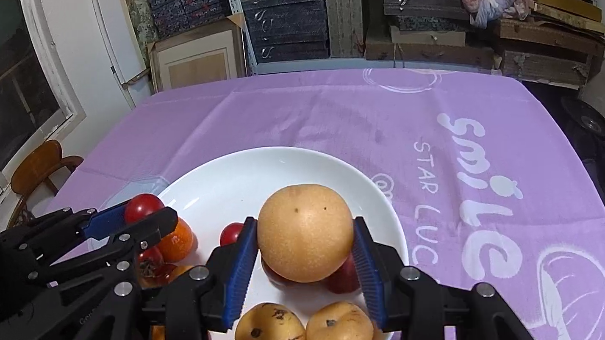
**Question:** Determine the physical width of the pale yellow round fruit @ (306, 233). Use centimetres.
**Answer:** I'd say 4.2 centimetres.

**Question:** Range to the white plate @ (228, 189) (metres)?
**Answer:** Roughly 0.277 metres.

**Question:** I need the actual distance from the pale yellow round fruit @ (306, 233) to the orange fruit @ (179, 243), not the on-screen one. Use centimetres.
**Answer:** They're about 15.9 centimetres apart.

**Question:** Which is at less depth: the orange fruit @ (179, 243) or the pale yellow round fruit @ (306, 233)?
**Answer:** Closer: the pale yellow round fruit

